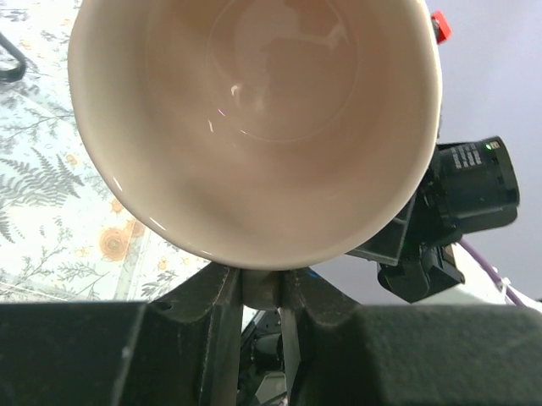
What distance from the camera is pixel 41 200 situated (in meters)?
0.378

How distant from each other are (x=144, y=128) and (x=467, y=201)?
0.235 meters

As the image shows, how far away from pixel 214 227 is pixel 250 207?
0.66 inches

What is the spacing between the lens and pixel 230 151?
13.3 cm

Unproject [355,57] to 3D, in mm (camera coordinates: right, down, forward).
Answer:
(30, -50, 110)

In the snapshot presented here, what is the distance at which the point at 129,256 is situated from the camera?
0.447m

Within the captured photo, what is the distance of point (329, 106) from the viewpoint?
0.125m

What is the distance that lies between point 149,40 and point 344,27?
2.49 inches

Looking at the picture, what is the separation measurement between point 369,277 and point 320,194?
2.364 ft

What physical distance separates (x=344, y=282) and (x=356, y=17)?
76.3 cm

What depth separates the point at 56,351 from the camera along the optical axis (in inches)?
1.21

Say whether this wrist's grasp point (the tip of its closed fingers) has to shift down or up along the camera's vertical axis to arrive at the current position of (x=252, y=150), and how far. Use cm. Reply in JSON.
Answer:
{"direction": "up", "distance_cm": 4.1}

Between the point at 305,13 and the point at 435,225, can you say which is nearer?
the point at 305,13

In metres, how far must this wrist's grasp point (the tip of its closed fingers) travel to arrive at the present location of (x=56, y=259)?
0.325

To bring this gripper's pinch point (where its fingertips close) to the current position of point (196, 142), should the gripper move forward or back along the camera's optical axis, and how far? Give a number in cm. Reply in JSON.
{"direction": "back", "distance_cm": 2.2}

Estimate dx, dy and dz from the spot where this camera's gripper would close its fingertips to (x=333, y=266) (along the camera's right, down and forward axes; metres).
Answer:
(0.168, 0.127, 0.653)

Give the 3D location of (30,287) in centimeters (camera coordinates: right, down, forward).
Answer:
(-24.4, 8.5, 34.3)

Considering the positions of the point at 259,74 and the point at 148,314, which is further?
the point at 259,74

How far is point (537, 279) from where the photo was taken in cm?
62.7

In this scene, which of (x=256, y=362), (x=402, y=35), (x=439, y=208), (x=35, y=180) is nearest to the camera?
(x=402, y=35)

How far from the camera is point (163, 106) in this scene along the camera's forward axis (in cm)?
11.8

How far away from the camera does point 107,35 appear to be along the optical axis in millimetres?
90

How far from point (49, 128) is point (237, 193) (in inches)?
15.81

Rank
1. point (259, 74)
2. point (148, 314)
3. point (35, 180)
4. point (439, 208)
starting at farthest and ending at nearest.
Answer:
point (35, 180)
point (439, 208)
point (259, 74)
point (148, 314)

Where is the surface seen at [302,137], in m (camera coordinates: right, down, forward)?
(0.015, -0.027, 0.132)

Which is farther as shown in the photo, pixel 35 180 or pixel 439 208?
pixel 35 180

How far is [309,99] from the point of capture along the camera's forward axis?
12.8 cm
